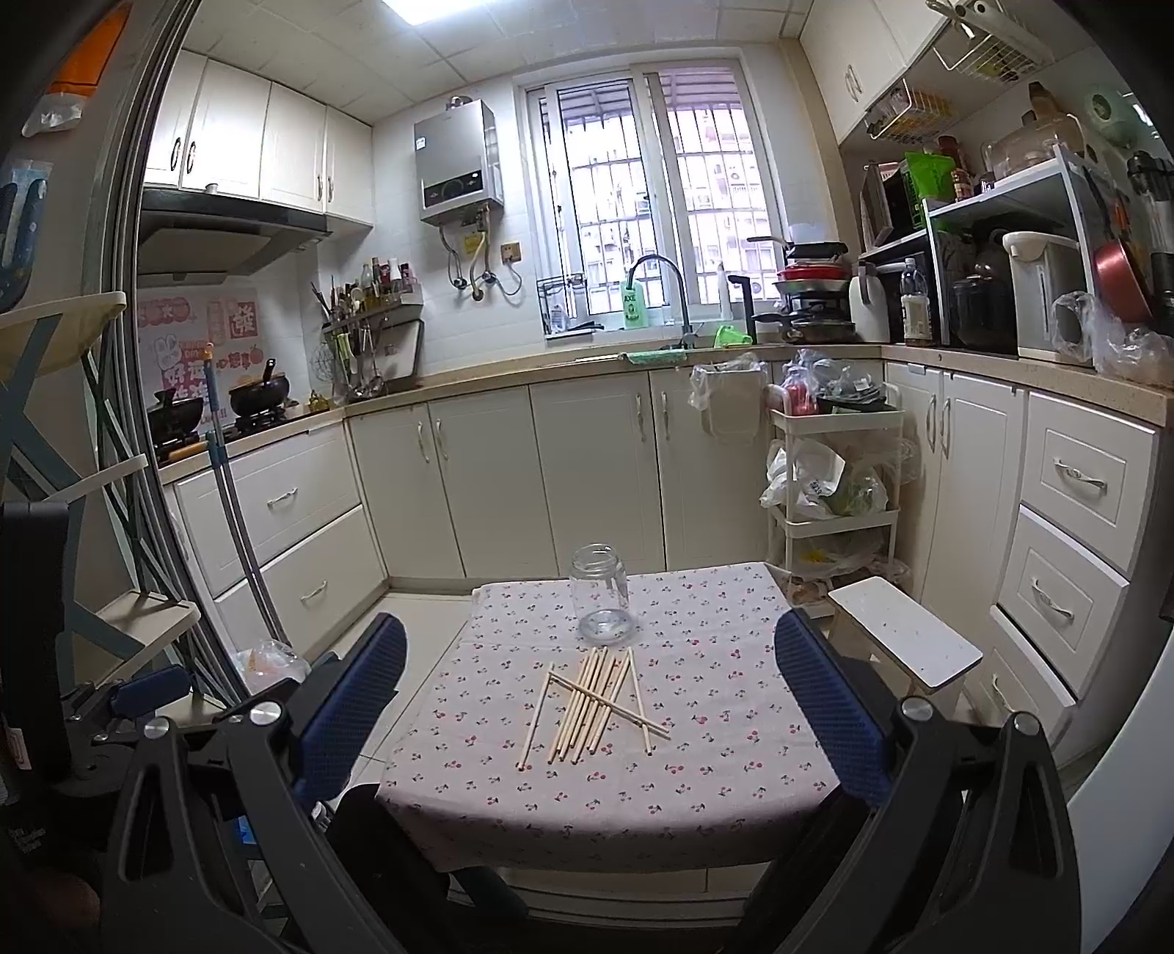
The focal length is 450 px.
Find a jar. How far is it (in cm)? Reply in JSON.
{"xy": [596, 568], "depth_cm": 65.3}
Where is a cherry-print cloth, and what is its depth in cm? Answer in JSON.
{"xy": [719, 793], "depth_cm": 35.8}
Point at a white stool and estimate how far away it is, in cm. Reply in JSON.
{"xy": [878, 621], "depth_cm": 79.9}
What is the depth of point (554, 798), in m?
0.384
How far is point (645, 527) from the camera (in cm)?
150.1
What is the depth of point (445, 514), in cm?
161.8
